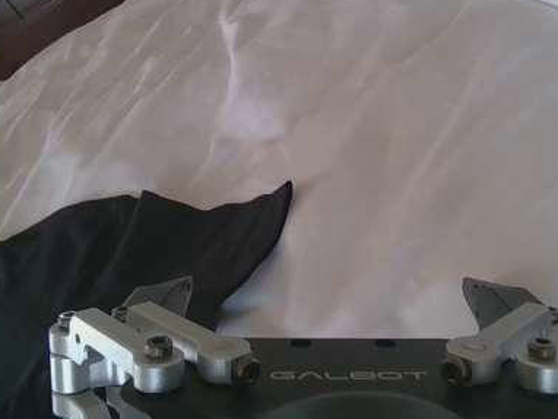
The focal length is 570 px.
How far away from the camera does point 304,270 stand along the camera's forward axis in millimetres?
291

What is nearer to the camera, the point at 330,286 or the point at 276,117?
the point at 330,286

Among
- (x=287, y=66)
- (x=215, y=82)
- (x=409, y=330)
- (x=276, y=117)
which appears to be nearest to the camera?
(x=409, y=330)

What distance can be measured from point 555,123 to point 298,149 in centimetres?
16.9

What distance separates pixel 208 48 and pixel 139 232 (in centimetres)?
35.4

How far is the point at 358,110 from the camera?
0.369 metres

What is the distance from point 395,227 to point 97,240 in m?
0.256

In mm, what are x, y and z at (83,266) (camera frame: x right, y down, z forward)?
(-140, 41, 422)

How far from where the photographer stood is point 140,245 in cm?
39.0

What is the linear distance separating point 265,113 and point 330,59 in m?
0.069

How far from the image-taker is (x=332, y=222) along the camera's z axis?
304 millimetres

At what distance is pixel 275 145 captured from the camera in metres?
0.403

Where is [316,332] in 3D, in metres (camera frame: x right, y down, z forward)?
(0.017, 0.054, 0.259)

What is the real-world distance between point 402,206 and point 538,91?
91 mm

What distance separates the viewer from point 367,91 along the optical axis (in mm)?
379

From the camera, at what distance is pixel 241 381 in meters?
0.121

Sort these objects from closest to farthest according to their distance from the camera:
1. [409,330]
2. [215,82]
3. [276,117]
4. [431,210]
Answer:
[409,330], [431,210], [276,117], [215,82]

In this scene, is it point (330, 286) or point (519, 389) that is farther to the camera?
point (330, 286)

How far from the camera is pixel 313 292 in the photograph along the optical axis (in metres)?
0.277

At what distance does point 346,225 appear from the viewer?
0.970 ft

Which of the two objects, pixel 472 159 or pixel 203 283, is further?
pixel 203 283

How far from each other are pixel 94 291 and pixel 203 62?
0.336m

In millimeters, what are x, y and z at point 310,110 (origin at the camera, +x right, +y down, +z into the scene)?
(23, -72, 409)
